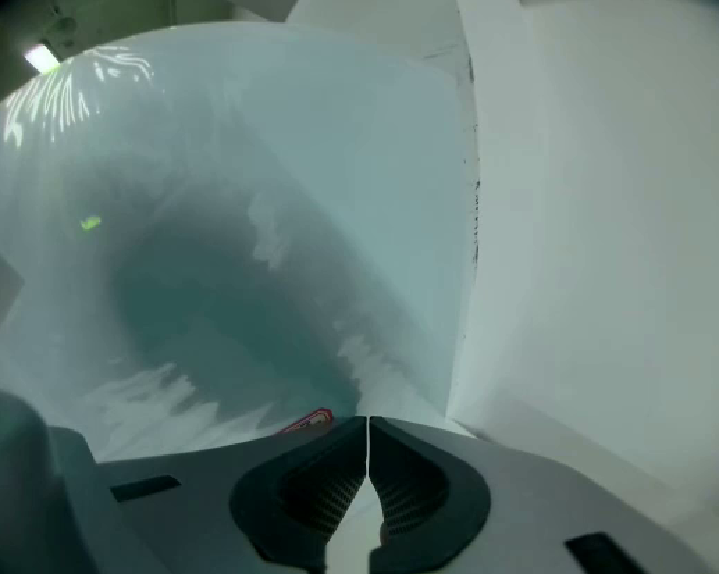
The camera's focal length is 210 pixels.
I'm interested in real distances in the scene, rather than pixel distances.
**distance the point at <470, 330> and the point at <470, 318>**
~0.5 inches

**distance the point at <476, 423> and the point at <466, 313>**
~5.8 inches

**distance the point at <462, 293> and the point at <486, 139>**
~5.3 inches

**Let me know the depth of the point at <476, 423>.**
~8.0 inches

